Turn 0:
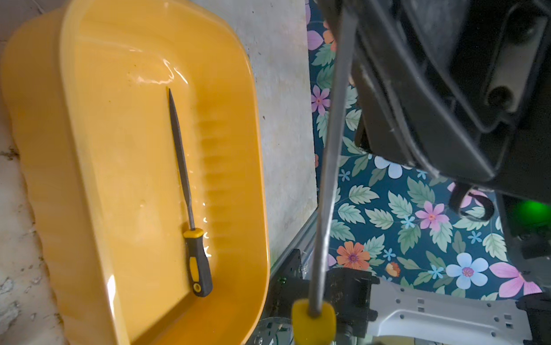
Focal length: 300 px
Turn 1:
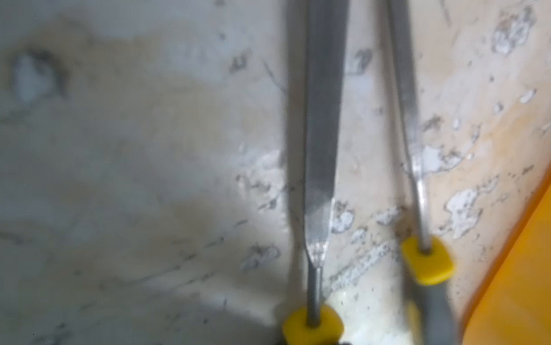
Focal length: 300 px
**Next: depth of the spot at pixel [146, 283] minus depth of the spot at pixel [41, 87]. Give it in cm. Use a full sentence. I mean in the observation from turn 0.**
From the camera, the spot at pixel [146, 283] is more distant than the spot at pixel [41, 87] by 10.6 cm.

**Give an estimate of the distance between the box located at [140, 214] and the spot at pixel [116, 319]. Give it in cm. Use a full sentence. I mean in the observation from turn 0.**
The spot at pixel [116, 319] lies at a distance from the box located at [140, 214] of about 10.4 cm.

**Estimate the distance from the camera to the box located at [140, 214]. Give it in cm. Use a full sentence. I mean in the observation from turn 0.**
The box located at [140, 214] appears at a camera distance of 24.6 cm.

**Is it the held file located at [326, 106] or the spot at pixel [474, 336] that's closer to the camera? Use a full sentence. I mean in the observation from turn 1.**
Weighing the held file located at [326, 106] against the spot at pixel [474, 336] for camera distance, the nearer is the held file located at [326, 106].

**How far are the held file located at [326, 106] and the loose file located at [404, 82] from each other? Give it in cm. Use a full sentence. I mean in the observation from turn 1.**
The estimated distance from the loose file located at [404, 82] to the held file located at [326, 106] is 1.9 cm.

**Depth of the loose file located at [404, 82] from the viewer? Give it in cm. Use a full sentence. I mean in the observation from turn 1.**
The depth at the loose file located at [404, 82] is 6.2 cm.

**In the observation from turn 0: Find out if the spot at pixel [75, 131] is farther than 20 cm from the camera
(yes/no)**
No.

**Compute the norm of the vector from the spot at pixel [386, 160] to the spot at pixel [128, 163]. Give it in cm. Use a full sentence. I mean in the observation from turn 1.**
The real-world distance between the spot at pixel [386, 160] and the spot at pixel [128, 163] is approximately 5.5 cm.

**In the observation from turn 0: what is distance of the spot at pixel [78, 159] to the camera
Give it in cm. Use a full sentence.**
The spot at pixel [78, 159] appears at a camera distance of 13.9 cm.

